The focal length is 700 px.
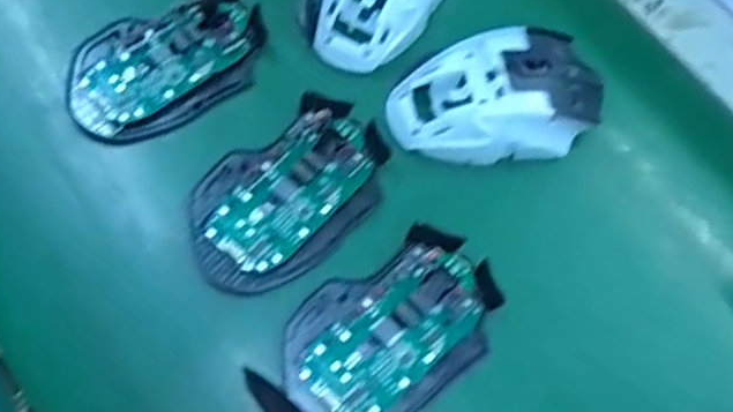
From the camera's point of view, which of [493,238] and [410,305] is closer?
[410,305]

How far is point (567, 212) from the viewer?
15.18 inches

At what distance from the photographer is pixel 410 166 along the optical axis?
1.226 ft

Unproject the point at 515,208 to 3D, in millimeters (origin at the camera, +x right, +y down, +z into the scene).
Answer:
(79, 2, 382)

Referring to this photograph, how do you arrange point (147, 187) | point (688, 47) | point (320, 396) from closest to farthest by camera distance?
point (320, 396) < point (147, 187) < point (688, 47)

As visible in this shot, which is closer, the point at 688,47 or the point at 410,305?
the point at 410,305

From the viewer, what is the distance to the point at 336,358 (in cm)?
32.3

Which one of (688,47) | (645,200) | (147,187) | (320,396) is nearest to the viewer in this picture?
(320,396)

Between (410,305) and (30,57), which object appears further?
(30,57)

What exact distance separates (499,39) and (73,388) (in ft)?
0.914

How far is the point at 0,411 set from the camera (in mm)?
305

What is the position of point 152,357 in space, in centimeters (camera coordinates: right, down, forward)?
(-10.3, 7.3, 32.3)

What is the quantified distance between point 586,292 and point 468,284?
69 millimetres

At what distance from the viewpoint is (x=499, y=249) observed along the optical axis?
1.219 ft

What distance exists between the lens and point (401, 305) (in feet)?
1.100

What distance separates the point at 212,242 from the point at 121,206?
0.054 m

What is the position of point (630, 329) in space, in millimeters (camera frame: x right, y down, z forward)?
(134, 64, 367)

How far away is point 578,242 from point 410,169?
97mm

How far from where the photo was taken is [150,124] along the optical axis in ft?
1.199

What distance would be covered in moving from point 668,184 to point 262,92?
226 millimetres

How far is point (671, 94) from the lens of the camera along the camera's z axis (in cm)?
41.7

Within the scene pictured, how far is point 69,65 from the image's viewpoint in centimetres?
37.4

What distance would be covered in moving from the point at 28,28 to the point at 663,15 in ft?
1.224
